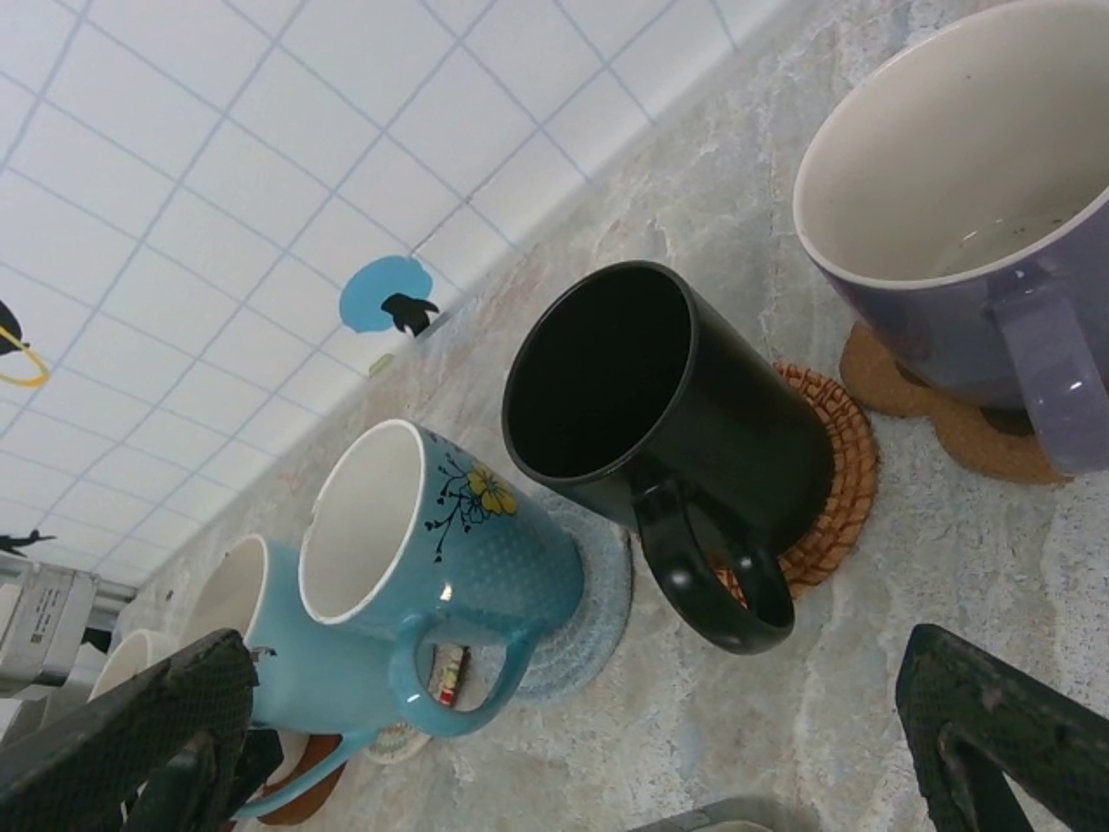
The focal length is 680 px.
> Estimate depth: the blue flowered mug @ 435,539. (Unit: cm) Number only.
23.9
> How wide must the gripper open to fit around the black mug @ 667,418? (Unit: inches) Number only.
2.8
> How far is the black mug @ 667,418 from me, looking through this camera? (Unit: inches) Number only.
7.4
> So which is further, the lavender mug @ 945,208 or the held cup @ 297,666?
held cup
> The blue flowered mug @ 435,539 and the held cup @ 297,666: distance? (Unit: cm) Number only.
10.9
